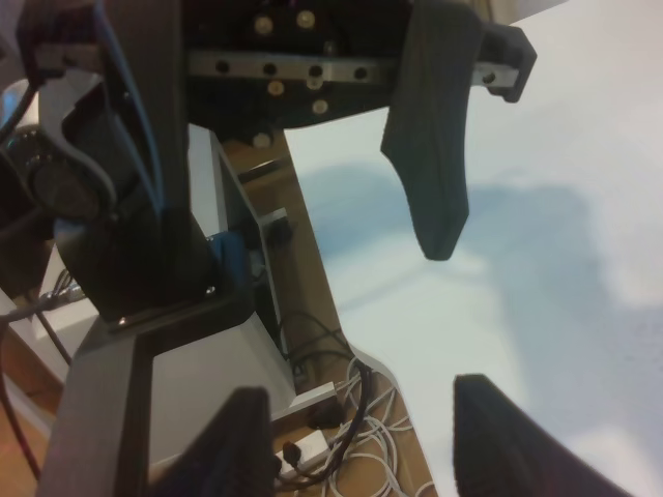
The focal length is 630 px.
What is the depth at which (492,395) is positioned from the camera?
0.344 ft

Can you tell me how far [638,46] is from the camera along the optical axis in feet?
2.108

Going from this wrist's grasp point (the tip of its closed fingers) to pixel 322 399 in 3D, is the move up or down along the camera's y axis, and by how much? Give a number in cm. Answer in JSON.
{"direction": "down", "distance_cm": 28.5}

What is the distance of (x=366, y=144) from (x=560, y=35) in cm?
26.3

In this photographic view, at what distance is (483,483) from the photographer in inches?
3.91

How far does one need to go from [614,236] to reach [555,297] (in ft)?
0.233

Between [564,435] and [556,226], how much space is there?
0.178 metres

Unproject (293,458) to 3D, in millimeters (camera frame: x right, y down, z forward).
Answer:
(-80, 418, 1268)

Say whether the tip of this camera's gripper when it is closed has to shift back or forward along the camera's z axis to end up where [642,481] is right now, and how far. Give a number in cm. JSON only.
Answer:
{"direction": "forward", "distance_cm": 19.3}

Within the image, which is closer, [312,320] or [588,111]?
[588,111]

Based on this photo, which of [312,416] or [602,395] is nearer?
[602,395]

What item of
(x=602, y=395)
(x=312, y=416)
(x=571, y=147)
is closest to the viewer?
(x=602, y=395)

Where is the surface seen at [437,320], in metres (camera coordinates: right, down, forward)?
(0.071, 0.048, 0.430)

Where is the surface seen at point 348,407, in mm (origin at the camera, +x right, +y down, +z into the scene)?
(31, 333, 1333)

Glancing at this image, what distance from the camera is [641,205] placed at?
463 mm

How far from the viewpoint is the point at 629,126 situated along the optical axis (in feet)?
1.778

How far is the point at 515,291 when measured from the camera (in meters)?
0.431

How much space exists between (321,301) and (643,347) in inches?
49.07

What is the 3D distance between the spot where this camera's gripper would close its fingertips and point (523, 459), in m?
0.041

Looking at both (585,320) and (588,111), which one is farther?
(588,111)

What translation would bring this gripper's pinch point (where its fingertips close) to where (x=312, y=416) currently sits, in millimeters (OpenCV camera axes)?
(-48, 323, 1213)

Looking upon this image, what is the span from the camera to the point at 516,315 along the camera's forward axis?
41.5 centimetres

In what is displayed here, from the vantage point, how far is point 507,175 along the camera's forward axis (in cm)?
53.4

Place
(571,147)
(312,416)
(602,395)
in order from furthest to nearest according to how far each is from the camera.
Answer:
(312,416) → (571,147) → (602,395)

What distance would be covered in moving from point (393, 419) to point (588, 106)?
0.851 metres

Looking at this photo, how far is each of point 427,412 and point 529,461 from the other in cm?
30.1

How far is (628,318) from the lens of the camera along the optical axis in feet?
1.278
